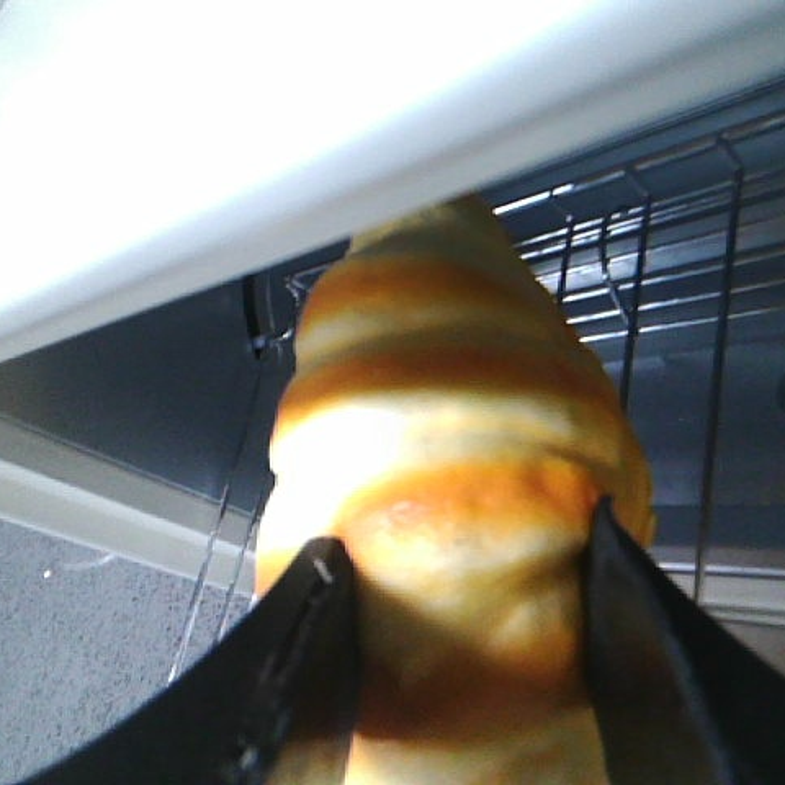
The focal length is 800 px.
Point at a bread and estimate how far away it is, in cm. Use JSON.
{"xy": [453, 437], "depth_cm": 10.3}
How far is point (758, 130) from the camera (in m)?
0.228
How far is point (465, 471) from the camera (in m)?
0.101
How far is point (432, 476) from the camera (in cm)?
10.0
